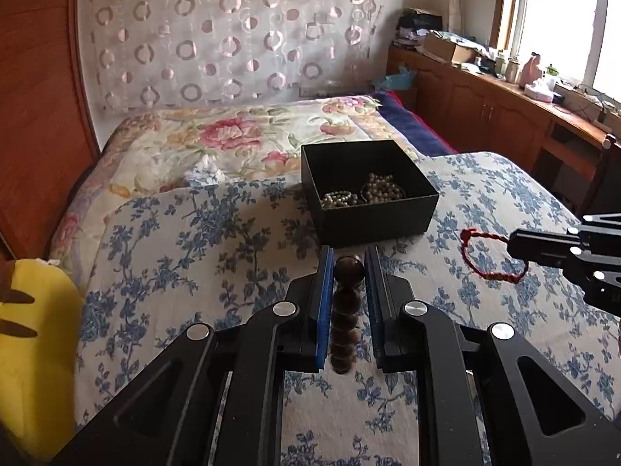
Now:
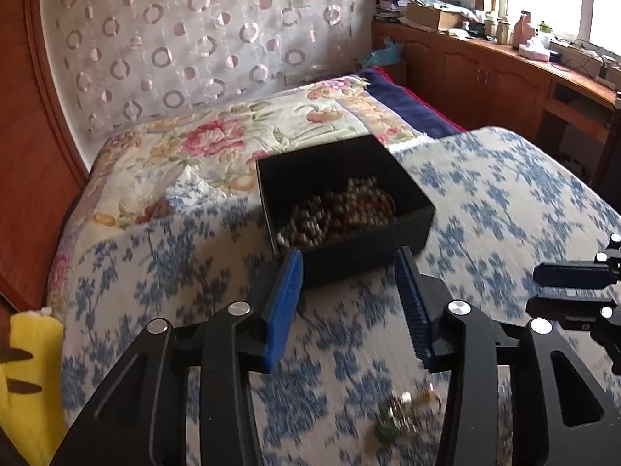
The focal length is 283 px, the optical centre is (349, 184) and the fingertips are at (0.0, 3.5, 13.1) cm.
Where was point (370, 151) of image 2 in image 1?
[391, 152]
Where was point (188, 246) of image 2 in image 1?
[231, 208]
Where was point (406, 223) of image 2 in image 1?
[417, 202]
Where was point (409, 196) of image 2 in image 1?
[418, 188]
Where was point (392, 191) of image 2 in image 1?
[404, 186]
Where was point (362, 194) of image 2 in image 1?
[380, 185]
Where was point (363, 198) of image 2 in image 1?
[381, 188]
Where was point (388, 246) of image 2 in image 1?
[401, 219]
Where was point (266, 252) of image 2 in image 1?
[301, 218]
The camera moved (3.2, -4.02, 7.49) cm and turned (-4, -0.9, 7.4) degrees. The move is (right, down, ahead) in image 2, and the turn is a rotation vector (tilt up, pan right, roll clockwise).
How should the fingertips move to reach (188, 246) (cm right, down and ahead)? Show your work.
In image 1: (231, 208)
Lens distortion: too large to triangulate
Depth ≈ 25.6 cm
Right of the camera ≈ -16.8 cm
Down from the camera ≈ 6.5 cm
From the fingertips = (right, down, depth) - fingertips = (-16.8, 6.5, 25.6) - (0.0, 3.5, 13.1) = (-16.8, 3.0, 12.5) cm
Between the fingers? no
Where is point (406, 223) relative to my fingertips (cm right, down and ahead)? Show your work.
In image 1: (417, 202)
Lens distortion: small
Without the rotation = (417, 202) rotated by (4, 0.9, -7.4) degrees = (422, 173)
Shift in y = 173 - 223 = -50 px
Pixels from centre = 173 - 184 = -11 px
Depth = (focal length · move down - pixels from centre · move ahead) / shift = (283 · (-4.02) - (-11) · 7.49) / (-50) = (-1137.66 - (-82.39)) / (-50) = -1055.27 / (-50) = 21.1 cm
Right of the camera = (x - centre x) · depth / focal length = (406 - 349) · 21.1 / 283 = 4.2 cm
Down from the camera = (y - centre y) · depth / focal length = (223 - 184) · 21.1 / 283 = 2.9 cm
From the fingertips = (right, down, depth) - fingertips = (4.2, 2.9, 21.1) - (0.0, 3.5, 13.1) = (4.2, -0.6, 8.0) cm
Between the fingers? no
